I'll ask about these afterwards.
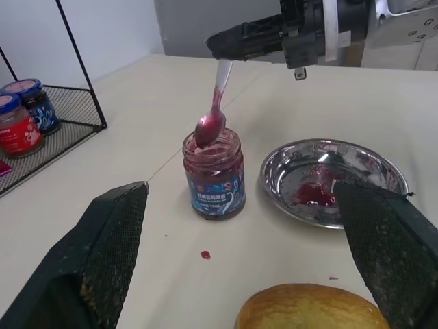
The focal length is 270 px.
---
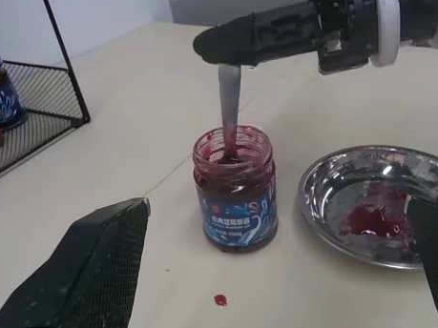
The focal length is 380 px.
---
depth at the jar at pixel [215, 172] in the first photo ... 0.239 metres
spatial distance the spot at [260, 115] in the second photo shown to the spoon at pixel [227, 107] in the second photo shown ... 0.208 metres
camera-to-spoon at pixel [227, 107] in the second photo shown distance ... 0.247 metres
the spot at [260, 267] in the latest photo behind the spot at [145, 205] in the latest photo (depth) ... 0.171 metres
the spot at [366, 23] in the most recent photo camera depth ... 0.195 metres
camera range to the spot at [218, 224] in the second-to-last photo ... 0.273 metres
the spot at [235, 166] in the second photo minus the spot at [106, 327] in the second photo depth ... 0.164 metres
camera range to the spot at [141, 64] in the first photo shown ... 0.767 metres
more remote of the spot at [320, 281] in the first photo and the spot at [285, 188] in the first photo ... the spot at [285, 188] in the first photo
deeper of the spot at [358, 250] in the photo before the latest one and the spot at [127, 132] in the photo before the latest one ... the spot at [127, 132] in the photo before the latest one
